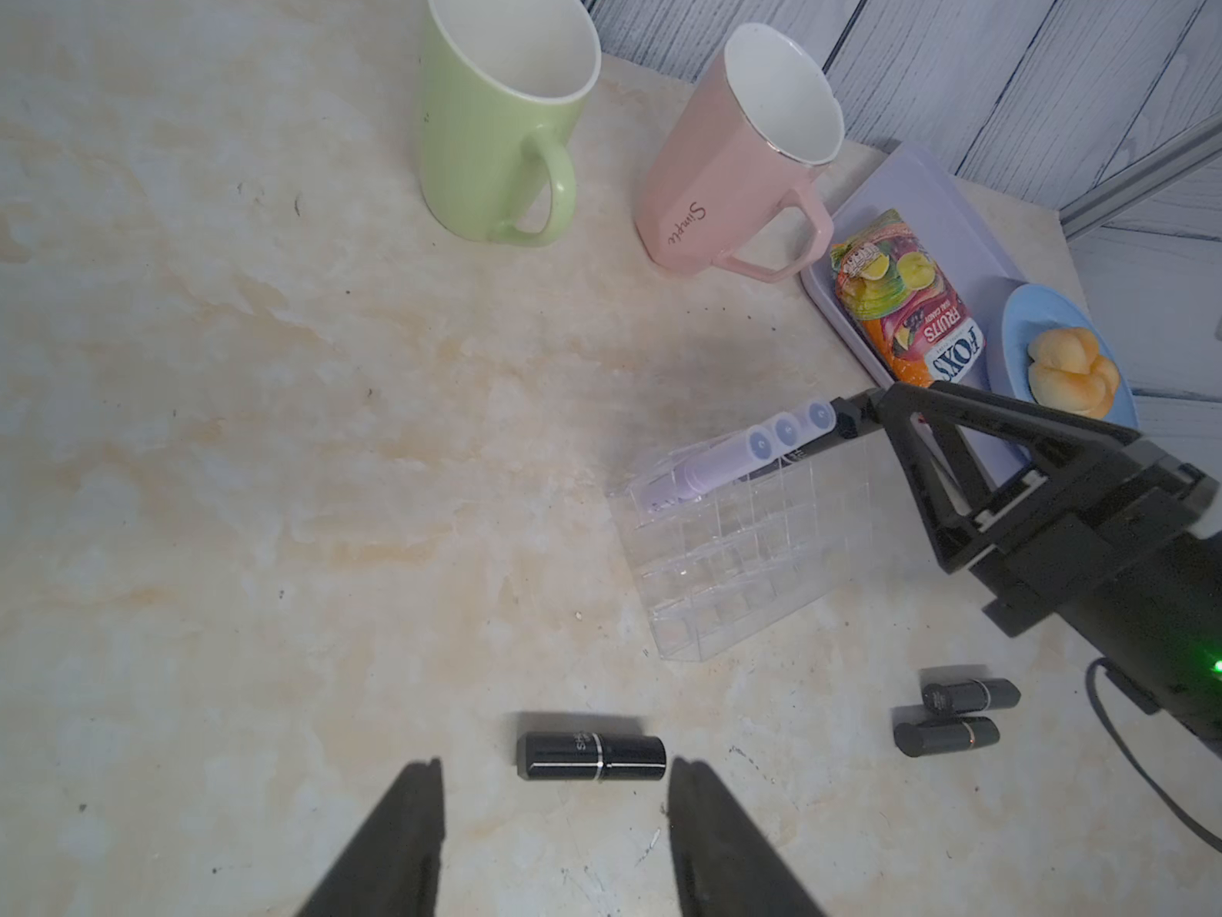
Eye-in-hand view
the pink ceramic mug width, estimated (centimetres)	9.4
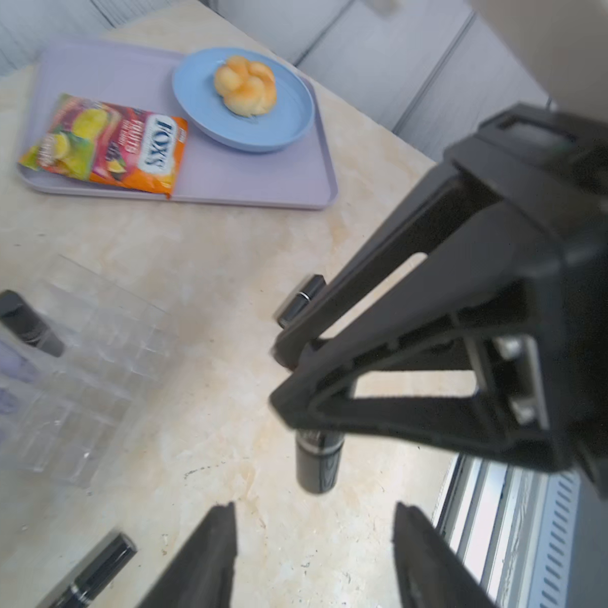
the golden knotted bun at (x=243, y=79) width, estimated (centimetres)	8.5
